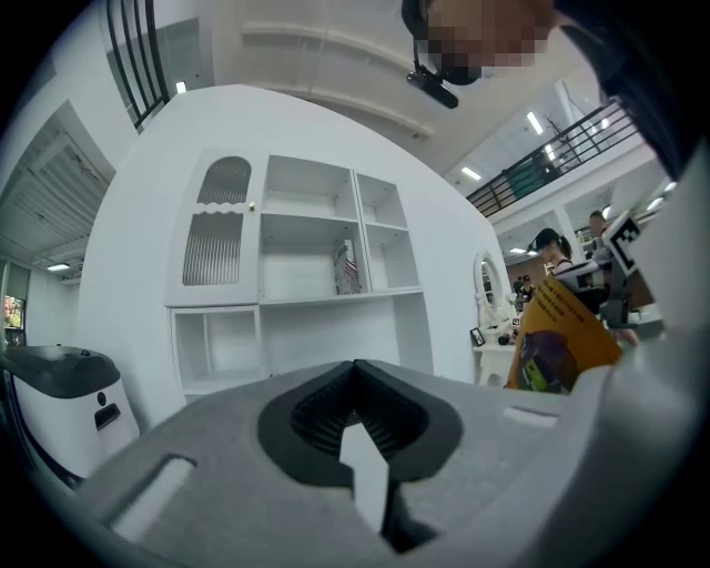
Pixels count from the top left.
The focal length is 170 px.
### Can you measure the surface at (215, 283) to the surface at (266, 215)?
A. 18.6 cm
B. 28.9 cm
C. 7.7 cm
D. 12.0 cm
B.

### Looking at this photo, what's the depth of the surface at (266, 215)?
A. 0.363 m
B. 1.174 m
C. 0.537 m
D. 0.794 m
C.

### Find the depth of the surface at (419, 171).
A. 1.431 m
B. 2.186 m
A.

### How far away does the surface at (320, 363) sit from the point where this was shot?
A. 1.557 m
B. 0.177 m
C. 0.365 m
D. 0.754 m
D.

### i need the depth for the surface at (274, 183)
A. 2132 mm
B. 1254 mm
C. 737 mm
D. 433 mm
C.

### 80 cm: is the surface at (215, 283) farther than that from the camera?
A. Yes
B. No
B.

